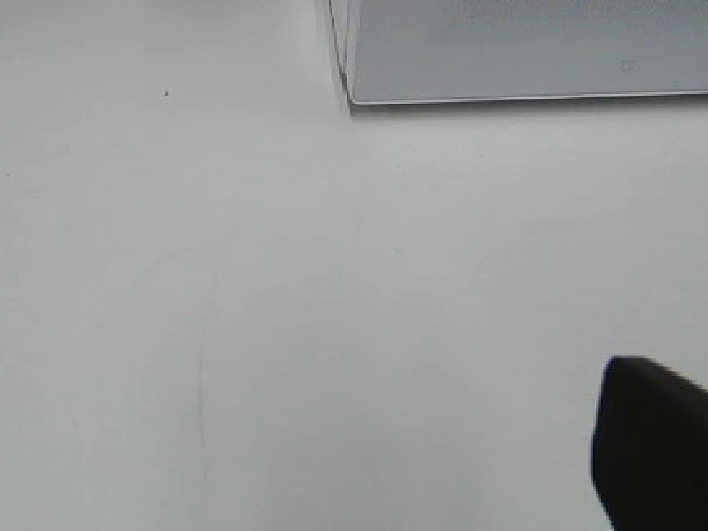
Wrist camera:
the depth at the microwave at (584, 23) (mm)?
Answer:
507 mm
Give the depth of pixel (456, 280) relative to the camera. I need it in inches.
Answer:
18.2 in
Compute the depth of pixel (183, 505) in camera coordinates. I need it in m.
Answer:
0.364 m
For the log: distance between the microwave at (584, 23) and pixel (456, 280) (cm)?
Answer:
18.2 cm
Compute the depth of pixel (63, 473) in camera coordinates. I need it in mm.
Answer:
369 mm
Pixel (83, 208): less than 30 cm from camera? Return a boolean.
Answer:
False
